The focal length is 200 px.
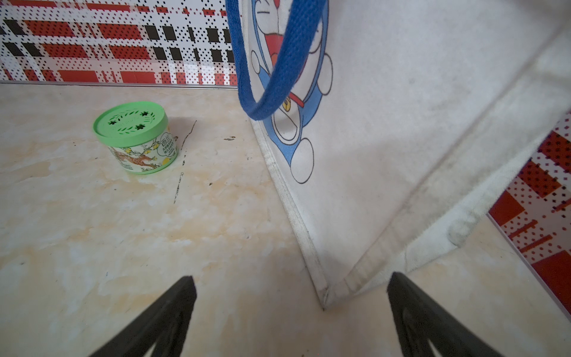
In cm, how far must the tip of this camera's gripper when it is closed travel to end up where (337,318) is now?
8.9

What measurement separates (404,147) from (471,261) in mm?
200

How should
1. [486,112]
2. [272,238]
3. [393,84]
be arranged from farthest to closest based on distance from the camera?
[272,238]
[393,84]
[486,112]

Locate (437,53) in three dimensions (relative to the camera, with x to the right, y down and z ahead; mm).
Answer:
(49, -37, 64)

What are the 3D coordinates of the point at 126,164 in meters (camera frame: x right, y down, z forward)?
(-0.183, -0.013, 0.229)

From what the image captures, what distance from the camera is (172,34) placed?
376 millimetres

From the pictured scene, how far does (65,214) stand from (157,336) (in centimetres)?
21.6

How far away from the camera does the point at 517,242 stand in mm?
225

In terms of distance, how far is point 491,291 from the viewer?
0.179 meters

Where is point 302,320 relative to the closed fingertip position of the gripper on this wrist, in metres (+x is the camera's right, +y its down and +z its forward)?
(0.012, 0.053, 0.059)

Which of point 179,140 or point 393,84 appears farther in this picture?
point 179,140

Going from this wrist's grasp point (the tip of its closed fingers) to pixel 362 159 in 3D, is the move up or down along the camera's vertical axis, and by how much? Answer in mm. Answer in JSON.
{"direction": "up", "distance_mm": 58}

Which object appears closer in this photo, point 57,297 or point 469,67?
point 469,67

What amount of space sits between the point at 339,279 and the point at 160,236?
0.548 ft

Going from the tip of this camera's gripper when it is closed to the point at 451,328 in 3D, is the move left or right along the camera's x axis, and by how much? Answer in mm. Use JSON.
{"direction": "right", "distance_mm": 53}

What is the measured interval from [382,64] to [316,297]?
0.524ft

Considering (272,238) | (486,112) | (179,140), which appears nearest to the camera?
(486,112)

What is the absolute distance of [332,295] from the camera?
154 mm

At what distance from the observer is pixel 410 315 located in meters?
0.084

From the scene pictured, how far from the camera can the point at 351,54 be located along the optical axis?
9.4cm

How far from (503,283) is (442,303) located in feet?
0.238

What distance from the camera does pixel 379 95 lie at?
85 millimetres

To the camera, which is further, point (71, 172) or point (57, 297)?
point (71, 172)

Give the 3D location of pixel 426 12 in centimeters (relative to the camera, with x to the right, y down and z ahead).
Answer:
(4.5, -4.9, 6.4)

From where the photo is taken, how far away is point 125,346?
0.197 feet

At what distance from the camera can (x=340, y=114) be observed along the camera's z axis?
0.112m

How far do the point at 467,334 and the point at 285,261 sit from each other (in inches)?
5.31
